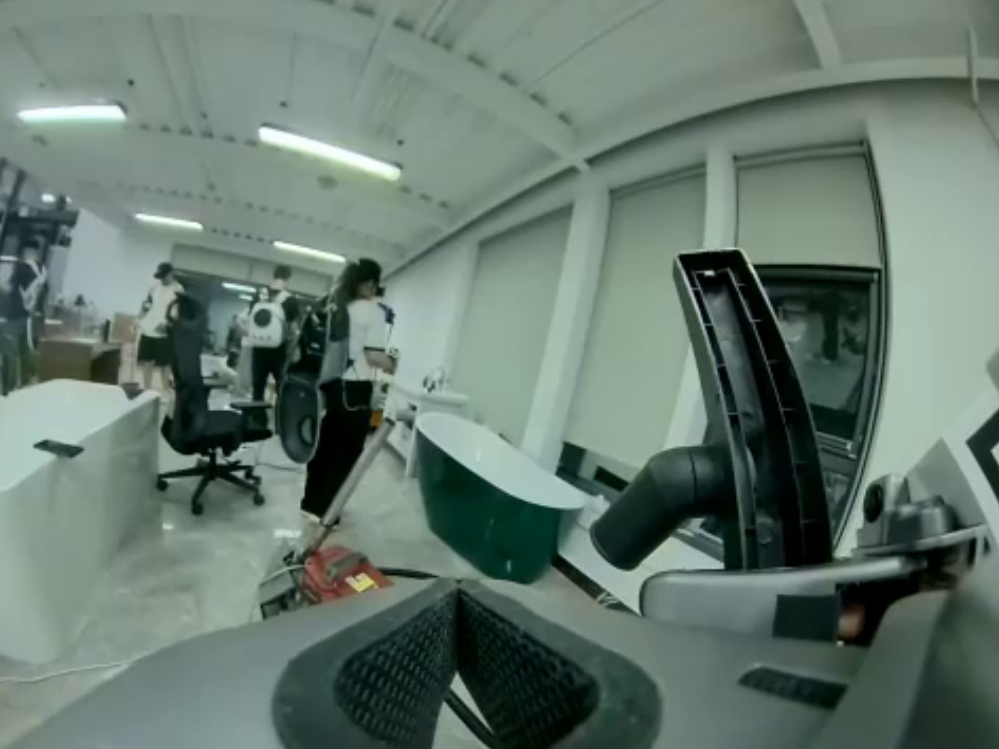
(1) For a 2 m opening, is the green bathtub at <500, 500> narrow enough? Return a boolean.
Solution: True
